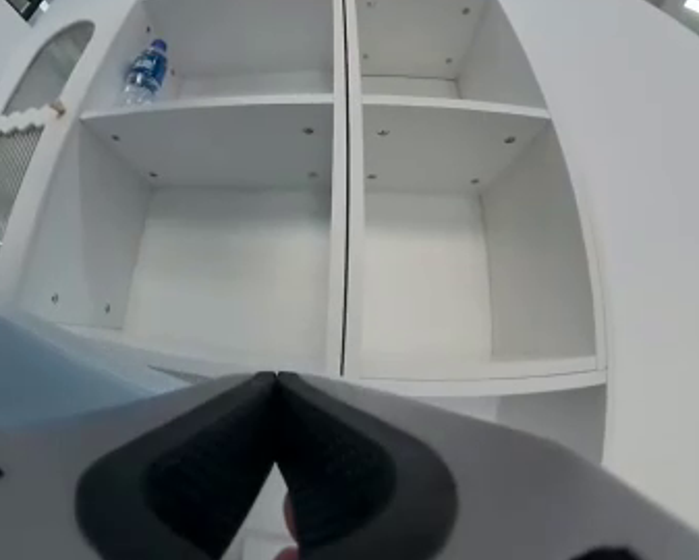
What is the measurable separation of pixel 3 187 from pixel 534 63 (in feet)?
2.706

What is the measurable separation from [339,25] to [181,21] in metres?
0.368

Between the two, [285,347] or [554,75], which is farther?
[554,75]

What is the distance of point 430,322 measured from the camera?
21.52 inches

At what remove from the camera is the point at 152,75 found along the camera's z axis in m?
0.401

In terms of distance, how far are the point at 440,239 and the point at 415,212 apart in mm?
66

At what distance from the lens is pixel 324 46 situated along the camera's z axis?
1.805ft

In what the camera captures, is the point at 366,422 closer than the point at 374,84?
Yes

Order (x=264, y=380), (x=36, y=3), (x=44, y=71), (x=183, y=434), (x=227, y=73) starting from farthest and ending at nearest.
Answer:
(x=36, y=3), (x=227, y=73), (x=44, y=71), (x=264, y=380), (x=183, y=434)

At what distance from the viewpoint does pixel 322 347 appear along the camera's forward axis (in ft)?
1.716

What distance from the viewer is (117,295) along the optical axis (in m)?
0.473

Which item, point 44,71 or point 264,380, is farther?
point 44,71

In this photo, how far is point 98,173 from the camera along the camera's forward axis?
38.1 centimetres

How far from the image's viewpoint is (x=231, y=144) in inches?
16.35

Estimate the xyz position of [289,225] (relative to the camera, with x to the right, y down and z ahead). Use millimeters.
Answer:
(-108, -99, 555)

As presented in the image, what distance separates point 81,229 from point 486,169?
0.653 meters

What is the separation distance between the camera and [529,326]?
43.6cm

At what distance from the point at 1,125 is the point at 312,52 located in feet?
2.120

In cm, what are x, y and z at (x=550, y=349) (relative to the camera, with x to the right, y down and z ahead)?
(25.8, 9.4, 38.7)

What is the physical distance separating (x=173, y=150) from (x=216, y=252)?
0.201 meters

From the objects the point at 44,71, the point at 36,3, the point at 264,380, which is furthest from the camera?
the point at 36,3

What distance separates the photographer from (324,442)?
90mm

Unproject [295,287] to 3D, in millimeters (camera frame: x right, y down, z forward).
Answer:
(-92, 14, 538)
